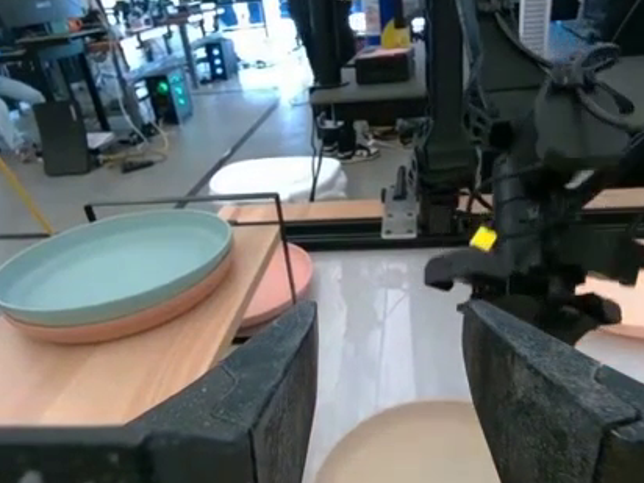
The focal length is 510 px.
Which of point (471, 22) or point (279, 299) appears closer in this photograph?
point (471, 22)

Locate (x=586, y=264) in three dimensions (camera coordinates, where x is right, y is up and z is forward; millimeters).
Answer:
(190, -17, 353)

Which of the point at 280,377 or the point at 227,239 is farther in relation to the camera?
the point at 227,239

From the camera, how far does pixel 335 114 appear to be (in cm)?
103.1

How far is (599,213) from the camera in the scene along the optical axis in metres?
0.701

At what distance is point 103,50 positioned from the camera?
3.831 meters

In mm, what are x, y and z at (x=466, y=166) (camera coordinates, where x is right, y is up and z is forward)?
(195, 101, 673)

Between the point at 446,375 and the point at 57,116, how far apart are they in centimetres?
369.1

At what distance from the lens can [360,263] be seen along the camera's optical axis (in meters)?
0.698

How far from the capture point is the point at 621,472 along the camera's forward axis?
2.12 inches

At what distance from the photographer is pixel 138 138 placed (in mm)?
3947

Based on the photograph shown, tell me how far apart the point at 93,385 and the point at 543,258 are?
0.319m

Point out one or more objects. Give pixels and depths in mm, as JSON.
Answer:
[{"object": "desk", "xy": [57, 38], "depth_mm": 3522}]

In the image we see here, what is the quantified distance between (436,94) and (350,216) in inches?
9.62

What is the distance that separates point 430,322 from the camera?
56.6cm

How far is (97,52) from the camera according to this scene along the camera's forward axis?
12.536 ft

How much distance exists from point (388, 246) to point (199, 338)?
410 millimetres

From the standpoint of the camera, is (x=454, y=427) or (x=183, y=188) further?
(x=183, y=188)
